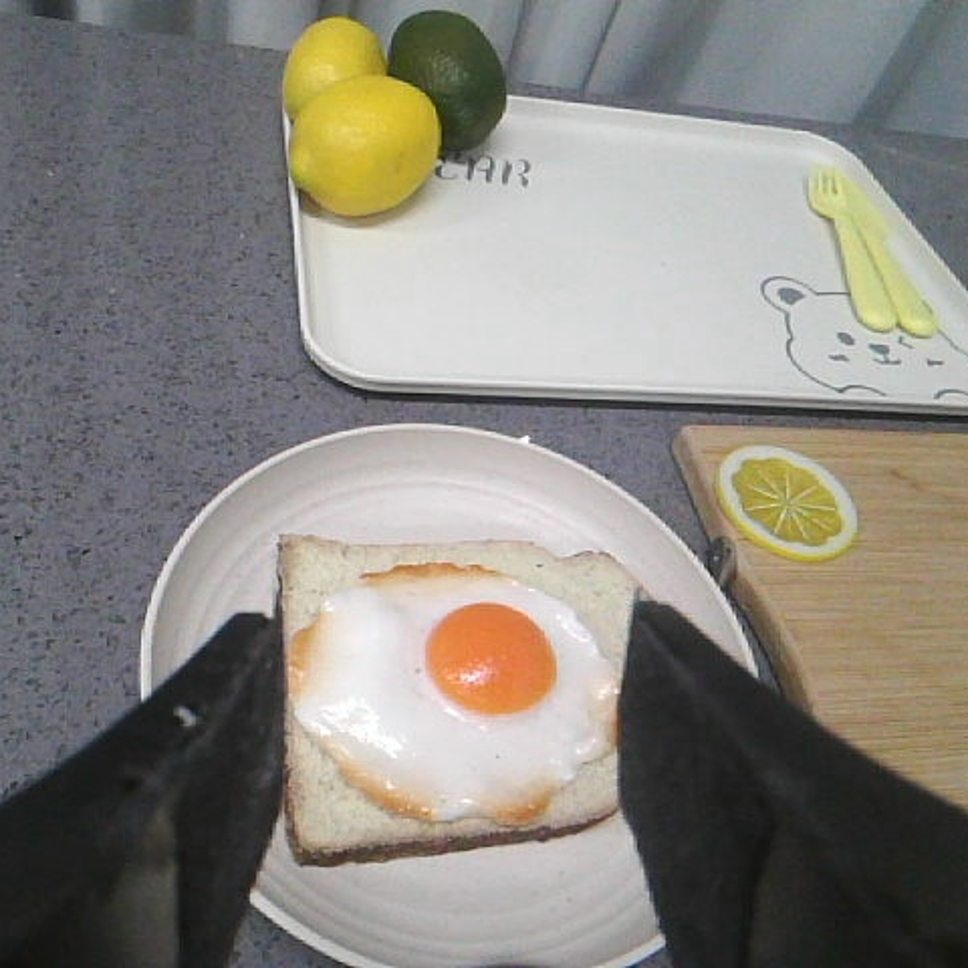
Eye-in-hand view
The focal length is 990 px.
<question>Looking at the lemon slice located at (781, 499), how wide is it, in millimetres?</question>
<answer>Just about 59 millimetres.</answer>
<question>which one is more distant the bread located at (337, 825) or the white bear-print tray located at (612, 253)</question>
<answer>The white bear-print tray is deeper.</answer>
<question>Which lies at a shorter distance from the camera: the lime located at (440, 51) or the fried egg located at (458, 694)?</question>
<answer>I'd say the fried egg.</answer>
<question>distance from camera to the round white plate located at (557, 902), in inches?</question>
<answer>The depth is 11.4 inches.</answer>
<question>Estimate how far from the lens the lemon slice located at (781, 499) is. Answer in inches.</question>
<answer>Close to 15.9 inches.</answer>
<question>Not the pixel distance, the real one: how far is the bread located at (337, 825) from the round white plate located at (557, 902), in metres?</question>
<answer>Close to 0.069 metres.</answer>
